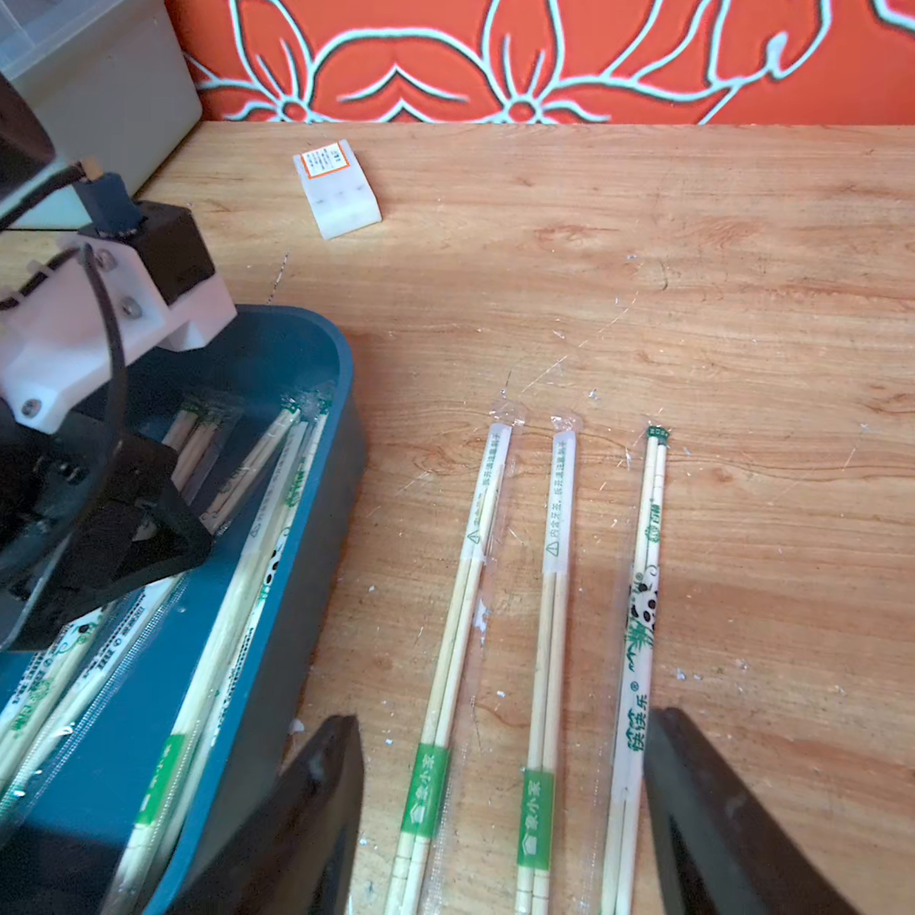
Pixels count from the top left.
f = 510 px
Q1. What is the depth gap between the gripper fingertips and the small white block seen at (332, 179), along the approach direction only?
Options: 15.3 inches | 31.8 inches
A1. 15.3 inches

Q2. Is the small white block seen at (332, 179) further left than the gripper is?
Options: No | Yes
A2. Yes

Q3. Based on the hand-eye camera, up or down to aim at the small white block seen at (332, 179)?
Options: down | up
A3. up

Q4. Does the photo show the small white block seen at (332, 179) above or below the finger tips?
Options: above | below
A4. above

